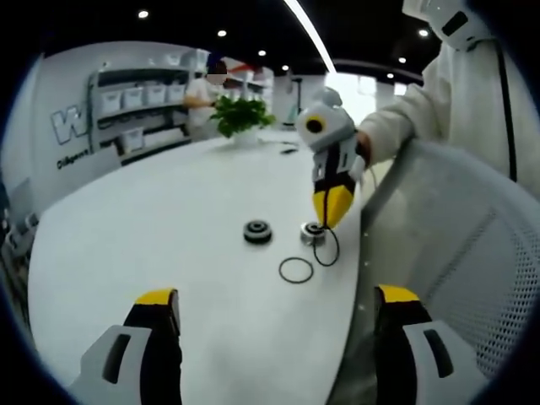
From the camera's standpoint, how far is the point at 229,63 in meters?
2.86

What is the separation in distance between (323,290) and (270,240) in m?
0.11

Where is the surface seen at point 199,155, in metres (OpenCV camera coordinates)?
(-0.368, -0.258, 0.809)

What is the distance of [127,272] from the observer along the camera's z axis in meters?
0.18

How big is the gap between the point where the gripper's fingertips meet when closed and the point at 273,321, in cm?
6.7

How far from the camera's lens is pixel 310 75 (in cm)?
410.0

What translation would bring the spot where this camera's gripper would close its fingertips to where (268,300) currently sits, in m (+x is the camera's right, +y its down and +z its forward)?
(-0.009, 0.042, 0.061)

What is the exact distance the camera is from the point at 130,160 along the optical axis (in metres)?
1.80

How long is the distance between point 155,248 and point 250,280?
165mm

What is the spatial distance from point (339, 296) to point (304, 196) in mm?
262

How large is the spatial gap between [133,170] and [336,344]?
96.3 cm

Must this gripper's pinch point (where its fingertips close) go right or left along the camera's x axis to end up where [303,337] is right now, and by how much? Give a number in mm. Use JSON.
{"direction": "right", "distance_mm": 24}

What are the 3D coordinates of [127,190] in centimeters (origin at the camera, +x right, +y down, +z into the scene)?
(-48.6, -5.9, 45.0)

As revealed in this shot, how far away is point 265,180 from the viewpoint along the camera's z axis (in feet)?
1.60

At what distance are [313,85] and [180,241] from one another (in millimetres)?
5472

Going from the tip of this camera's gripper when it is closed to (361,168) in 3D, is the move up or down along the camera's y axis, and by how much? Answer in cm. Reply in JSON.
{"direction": "up", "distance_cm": 10.7}

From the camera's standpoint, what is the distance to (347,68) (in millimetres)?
3579

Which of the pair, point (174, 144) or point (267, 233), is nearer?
point (267, 233)

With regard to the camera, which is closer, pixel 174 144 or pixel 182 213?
pixel 182 213

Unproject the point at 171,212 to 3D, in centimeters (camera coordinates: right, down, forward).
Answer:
(-21.5, 0.9, 33.5)

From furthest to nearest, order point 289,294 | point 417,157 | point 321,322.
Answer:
1. point 417,157
2. point 289,294
3. point 321,322

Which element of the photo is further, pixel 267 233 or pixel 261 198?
pixel 261 198

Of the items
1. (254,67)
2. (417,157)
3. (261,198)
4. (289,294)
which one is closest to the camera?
(289,294)

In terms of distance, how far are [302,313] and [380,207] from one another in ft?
0.86

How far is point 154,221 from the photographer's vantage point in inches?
11.88

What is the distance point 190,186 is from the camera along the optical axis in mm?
454

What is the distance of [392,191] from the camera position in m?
0.29
